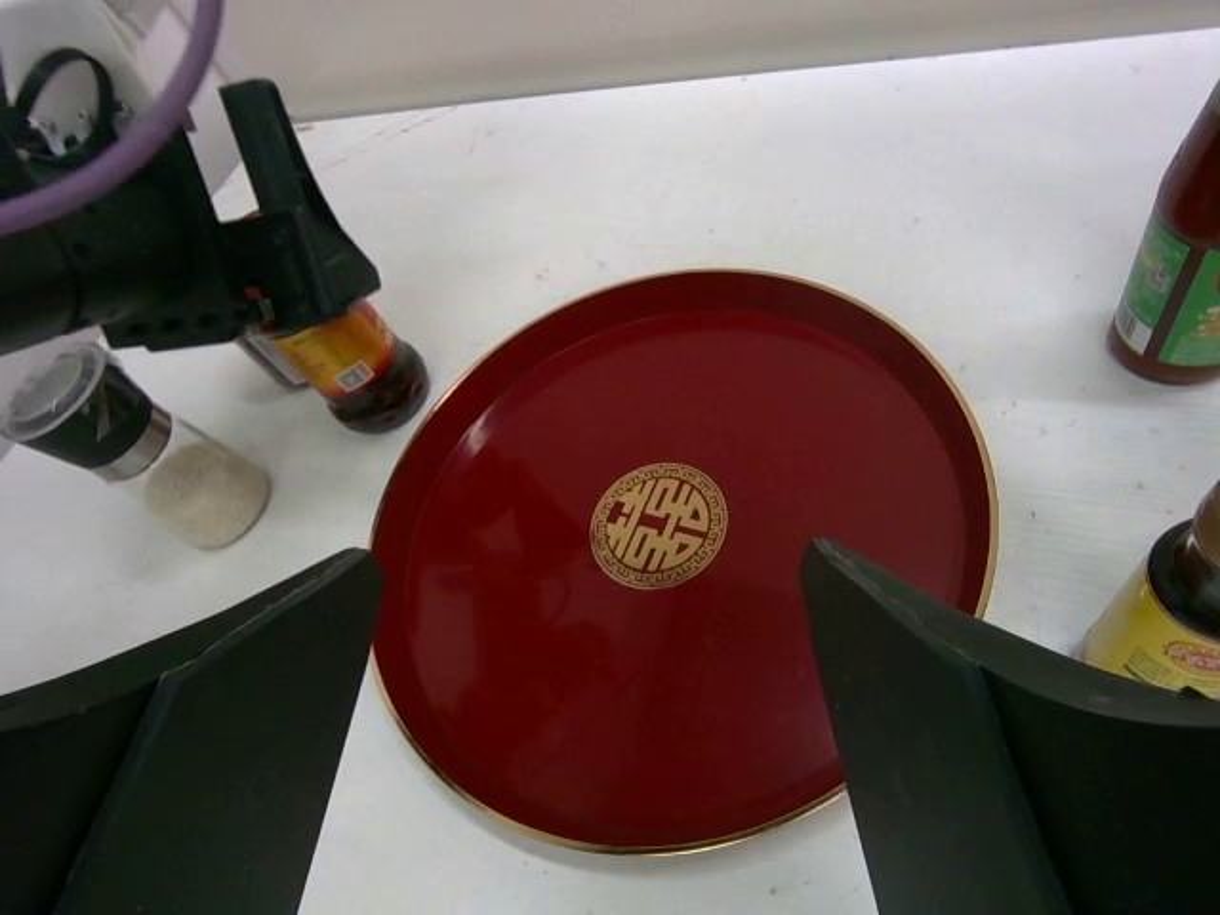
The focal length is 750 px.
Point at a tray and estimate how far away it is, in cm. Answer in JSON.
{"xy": [668, 382], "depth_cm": 41.9}
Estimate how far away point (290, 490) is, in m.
0.472
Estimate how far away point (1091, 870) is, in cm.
6.2
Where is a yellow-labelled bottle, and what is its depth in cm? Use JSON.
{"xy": [1163, 610], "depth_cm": 19.8}
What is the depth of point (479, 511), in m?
0.411
